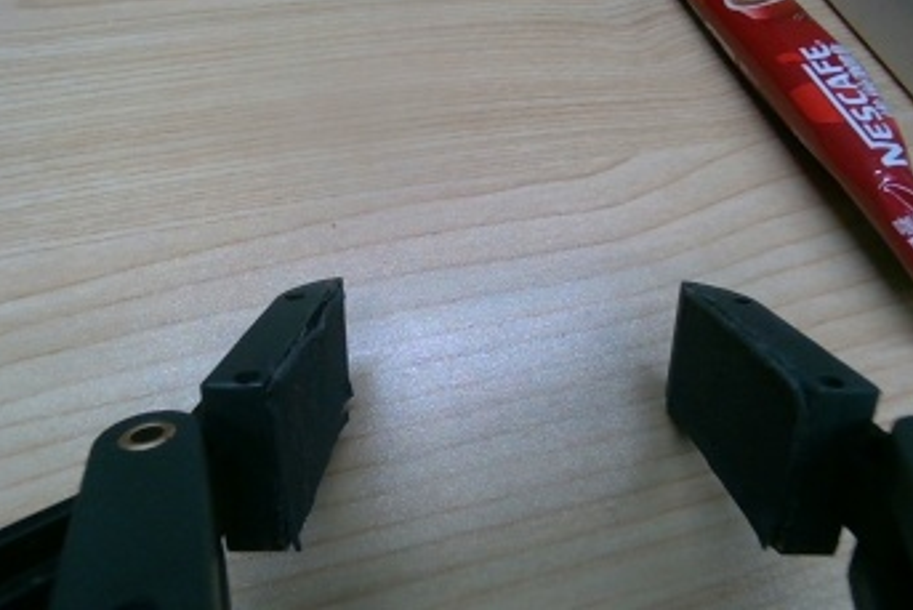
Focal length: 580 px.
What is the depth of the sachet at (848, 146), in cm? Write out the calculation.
Real span ≈ 1.7 cm
Endpoints: (826, 166), (887, 115)
Span in pixels = √((887 - 826)² + (166 - 115)²) = 80 px
Depth = focal length · real span / span in pixels = 580 · 1.7 / 80 = 12.3 cm
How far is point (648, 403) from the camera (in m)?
0.108
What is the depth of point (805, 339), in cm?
7.1
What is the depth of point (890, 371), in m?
0.111
